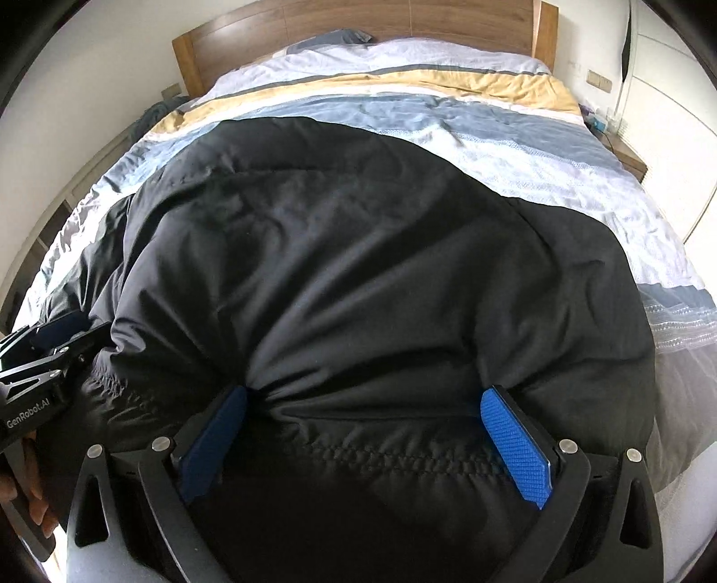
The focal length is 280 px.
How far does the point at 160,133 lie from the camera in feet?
2.362

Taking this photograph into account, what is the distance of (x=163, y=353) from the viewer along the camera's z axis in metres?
0.096

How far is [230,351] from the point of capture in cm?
10.6

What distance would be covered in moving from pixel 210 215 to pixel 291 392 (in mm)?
91

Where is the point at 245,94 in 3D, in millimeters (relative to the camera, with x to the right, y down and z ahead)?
(-460, -810, 748)

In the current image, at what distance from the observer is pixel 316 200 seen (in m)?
0.117

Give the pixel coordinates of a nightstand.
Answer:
[628, 157]

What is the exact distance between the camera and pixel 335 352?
0.338 ft

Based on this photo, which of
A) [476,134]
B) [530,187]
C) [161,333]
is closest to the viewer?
[161,333]

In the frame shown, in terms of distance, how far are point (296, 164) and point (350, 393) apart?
0.111 meters

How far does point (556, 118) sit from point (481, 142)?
0.489m

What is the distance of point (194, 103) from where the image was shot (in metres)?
0.806

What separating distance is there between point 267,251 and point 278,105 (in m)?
0.796

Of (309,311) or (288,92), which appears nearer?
(309,311)

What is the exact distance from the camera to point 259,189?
11.9cm

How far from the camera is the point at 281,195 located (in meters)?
0.118

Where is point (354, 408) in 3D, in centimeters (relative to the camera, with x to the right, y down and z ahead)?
(-0.5, 4.1, 10.5)

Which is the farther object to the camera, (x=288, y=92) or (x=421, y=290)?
(x=288, y=92)
